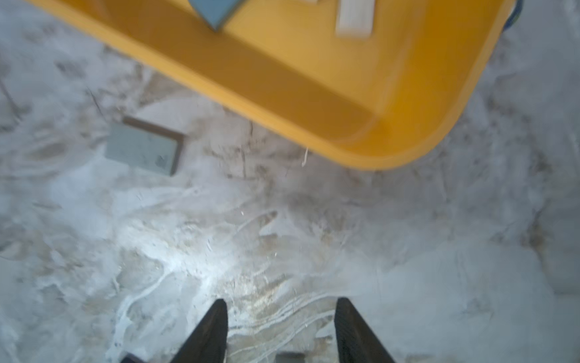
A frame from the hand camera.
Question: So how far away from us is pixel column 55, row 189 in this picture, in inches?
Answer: 6.0 inches

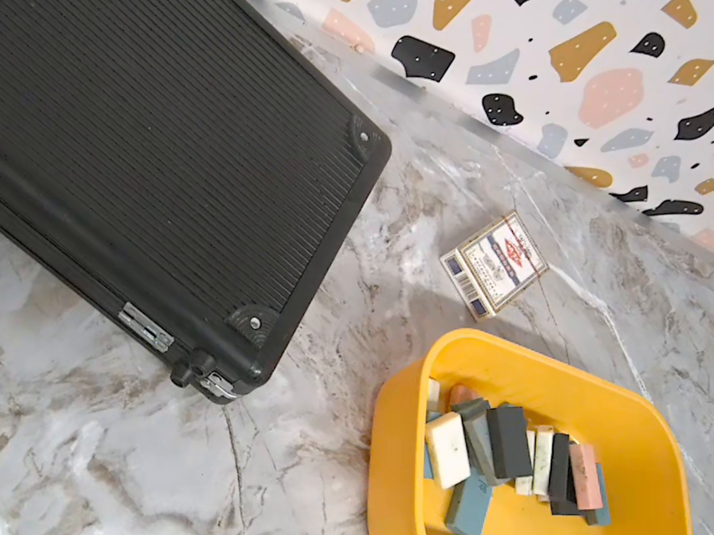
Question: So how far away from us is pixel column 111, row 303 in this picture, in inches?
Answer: 11.6 inches

